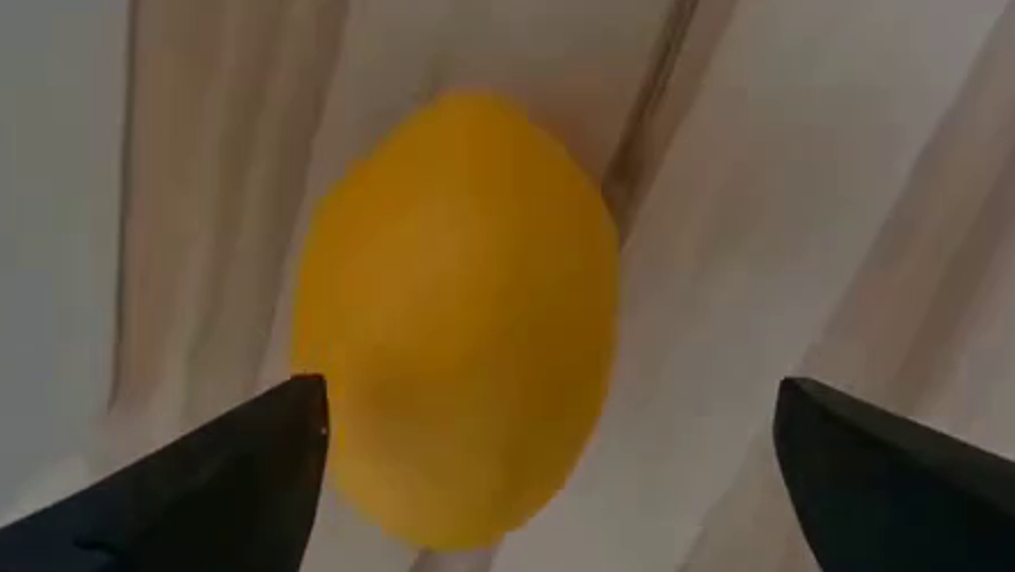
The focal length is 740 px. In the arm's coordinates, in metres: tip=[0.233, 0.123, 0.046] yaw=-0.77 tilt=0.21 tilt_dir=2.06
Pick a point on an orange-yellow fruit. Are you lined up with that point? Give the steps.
Orange-yellow fruit: at (458, 312)
Going straight down, the gripper lands at: (575, 376)
Error right in the image ≈ -0.017 m
Error up in the image ≈ 0.014 m
Image right, in the arm's axes = (cos(yaw), sin(yaw)) = (cos(-0.77), sin(-0.77)) = (0.718, -0.696)
Image up, in the arm's axes = (-sin(yaw), cos(yaw)) = (0.696, 0.718)
Move = error right * image right + error up * image up = -0.017 * (0.718, -0.696) + 0.014 * (0.696, 0.718) = (-0.002, 0.022) m
Goal = tip + move = (0.233, 0.123) + (-0.002, 0.022) = (0.231, 0.145) m
Length of the move = sqrt((-0.002)^2 + 0.022^2) = 0.022 m
Lined up (within 0.02 m)? 0.022 >= 0.02, so no
